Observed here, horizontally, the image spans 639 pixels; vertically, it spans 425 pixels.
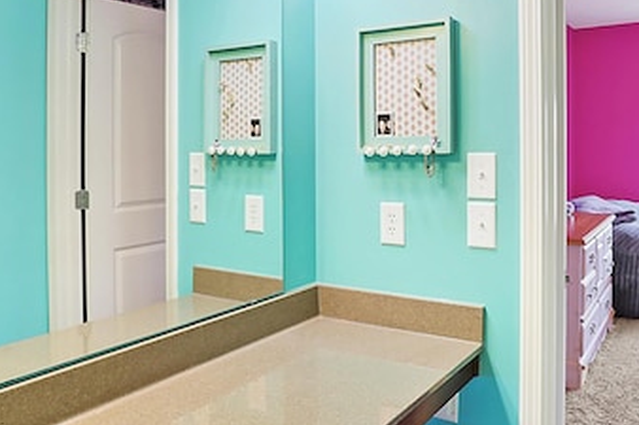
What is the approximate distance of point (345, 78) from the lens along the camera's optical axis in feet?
6.08

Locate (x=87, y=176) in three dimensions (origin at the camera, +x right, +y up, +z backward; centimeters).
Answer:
(-50, 8, -131)

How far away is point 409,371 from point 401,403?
0.61 ft

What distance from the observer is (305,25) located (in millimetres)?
1848

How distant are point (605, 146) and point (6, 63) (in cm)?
630

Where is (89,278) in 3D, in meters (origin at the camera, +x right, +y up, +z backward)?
(-0.50, -0.14, -1.34)

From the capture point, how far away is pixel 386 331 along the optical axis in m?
1.80

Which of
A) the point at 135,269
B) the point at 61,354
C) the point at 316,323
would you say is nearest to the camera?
the point at 61,354

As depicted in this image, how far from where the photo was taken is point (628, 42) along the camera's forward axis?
6.03 meters

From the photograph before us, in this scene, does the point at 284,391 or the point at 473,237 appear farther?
the point at 473,237

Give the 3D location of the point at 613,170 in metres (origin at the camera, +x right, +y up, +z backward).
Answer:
(3.04, 0.44, -6.27)

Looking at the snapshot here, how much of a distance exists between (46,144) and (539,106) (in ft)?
3.81

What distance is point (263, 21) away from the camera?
172cm

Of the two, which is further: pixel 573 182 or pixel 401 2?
pixel 573 182

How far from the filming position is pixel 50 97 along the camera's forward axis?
47.5 inches

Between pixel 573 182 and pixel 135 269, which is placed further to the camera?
pixel 573 182

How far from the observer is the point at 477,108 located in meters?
1.63

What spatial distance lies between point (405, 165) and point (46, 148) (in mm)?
968

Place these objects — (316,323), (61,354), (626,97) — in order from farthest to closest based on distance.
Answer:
(626,97), (316,323), (61,354)

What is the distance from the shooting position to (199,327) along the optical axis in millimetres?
1531

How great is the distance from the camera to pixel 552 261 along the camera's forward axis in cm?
159

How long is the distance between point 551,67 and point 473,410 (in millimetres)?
951

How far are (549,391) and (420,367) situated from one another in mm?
374
